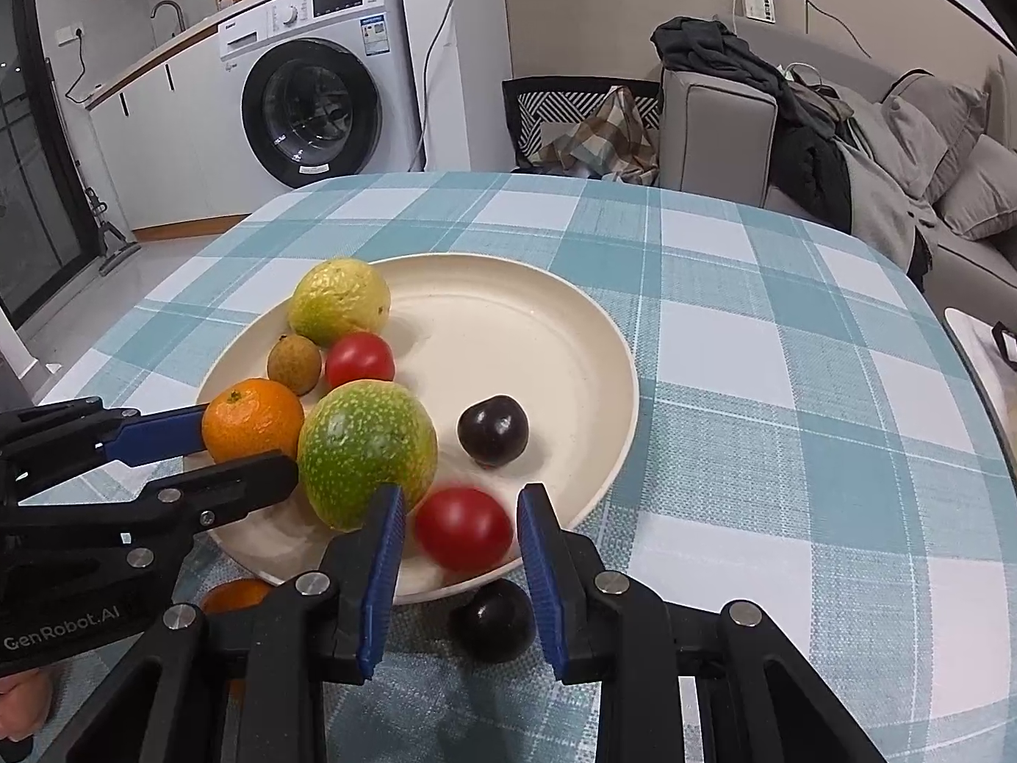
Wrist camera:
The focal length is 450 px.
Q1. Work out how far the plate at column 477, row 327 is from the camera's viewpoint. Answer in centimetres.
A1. about 23.5 centimetres

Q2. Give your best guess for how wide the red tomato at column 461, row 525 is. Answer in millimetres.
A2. about 29 millimetres

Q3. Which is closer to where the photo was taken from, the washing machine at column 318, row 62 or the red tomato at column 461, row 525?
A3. the red tomato

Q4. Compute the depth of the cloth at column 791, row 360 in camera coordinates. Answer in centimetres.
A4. about 20.1 centimetres

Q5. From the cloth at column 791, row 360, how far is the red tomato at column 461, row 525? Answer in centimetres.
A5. about 20.7 centimetres

